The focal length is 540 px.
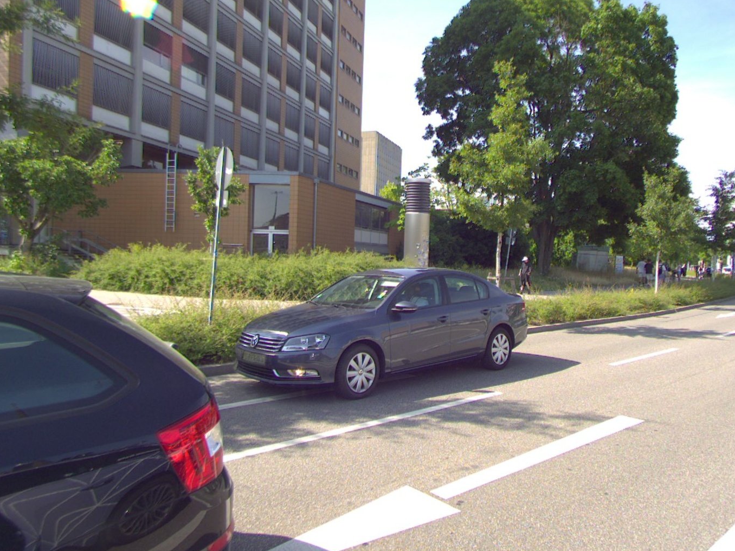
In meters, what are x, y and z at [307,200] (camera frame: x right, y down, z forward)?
(-2.86, -3.45, 25.65)

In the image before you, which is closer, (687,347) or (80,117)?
(80,117)

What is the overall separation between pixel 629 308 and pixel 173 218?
20.3 m

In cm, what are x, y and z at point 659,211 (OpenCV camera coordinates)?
(1124, -236, 2057)

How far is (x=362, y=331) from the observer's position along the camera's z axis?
238 inches

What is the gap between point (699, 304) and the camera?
21998mm

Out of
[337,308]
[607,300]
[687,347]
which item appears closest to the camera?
[337,308]

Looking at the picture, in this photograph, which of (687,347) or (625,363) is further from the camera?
(687,347)

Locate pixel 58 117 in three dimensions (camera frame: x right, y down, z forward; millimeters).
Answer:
(-3752, -1842, 6530)

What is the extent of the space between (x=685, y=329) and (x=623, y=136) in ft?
63.6

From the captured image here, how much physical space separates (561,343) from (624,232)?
104ft

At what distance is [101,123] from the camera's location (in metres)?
6.73

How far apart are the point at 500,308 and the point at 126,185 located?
24.2m

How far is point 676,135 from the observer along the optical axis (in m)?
29.9

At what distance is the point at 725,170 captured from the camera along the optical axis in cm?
2991

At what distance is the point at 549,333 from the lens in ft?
39.8

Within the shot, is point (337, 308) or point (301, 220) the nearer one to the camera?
point (337, 308)

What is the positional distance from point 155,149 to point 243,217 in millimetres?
11839

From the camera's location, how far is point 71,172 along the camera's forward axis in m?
22.4

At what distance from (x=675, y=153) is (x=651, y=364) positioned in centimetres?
2682

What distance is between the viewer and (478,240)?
45015mm

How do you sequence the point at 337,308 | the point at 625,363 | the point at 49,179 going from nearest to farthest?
the point at 337,308, the point at 625,363, the point at 49,179

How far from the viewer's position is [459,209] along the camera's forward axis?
12.8 meters
